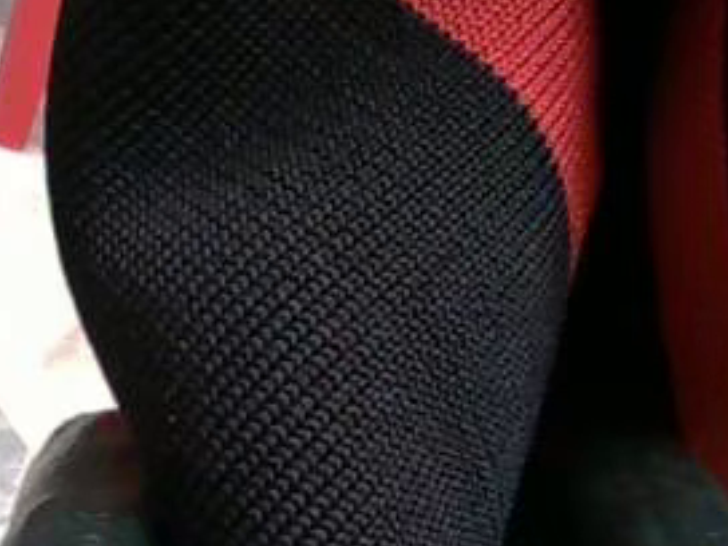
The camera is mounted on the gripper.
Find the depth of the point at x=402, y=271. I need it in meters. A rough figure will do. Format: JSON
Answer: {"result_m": 0.07}
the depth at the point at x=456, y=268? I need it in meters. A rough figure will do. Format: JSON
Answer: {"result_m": 0.07}
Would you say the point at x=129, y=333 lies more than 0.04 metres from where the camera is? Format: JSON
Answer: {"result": true}
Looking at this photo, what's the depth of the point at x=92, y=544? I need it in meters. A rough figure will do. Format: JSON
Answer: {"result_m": 0.07}
